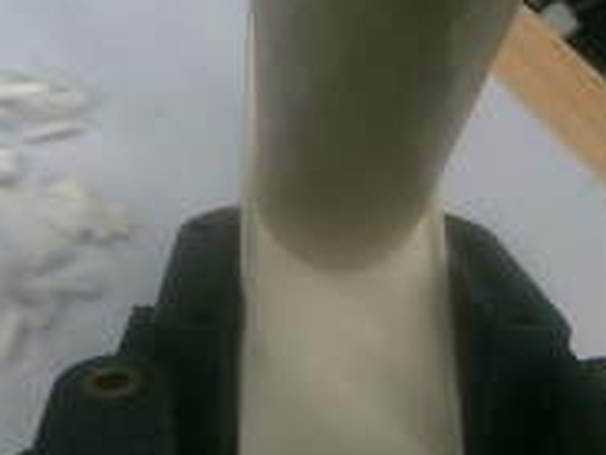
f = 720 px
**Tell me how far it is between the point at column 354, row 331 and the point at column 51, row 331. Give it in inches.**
It comes to 5.3 in.

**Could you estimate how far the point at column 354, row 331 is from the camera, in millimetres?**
Close to 88 mm.

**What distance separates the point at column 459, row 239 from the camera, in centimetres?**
Approximately 9.9 cm.

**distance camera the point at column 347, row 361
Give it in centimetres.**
The point at column 347, row 361 sits about 8.6 cm away.

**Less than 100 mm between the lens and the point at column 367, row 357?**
yes

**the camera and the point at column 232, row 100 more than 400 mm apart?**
no

